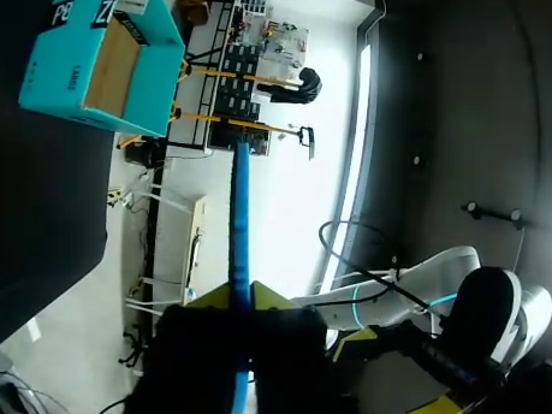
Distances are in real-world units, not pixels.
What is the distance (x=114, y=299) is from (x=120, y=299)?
17.2 cm

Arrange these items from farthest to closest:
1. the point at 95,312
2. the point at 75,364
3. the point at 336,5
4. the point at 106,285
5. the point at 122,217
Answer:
the point at 336,5, the point at 122,217, the point at 106,285, the point at 95,312, the point at 75,364

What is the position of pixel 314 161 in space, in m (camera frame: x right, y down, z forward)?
(0.497, -0.567, 3.173)

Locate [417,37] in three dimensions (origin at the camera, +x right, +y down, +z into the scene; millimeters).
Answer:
(2226, -2409, 2701)

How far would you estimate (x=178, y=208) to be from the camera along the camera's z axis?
3099mm

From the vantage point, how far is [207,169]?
3.021 meters

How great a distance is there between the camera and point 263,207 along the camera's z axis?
3.161 meters

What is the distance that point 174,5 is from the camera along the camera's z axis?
2.031 m

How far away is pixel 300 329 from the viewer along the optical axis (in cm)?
7.4

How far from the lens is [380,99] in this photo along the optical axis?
2.875m

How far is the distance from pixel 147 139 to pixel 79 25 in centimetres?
237.4

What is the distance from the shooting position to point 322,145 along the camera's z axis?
10.366ft

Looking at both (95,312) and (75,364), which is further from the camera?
(95,312)

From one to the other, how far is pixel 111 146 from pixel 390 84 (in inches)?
132.88

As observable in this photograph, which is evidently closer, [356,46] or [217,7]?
[217,7]

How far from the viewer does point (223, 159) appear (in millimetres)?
3020

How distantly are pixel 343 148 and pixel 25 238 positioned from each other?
3328mm
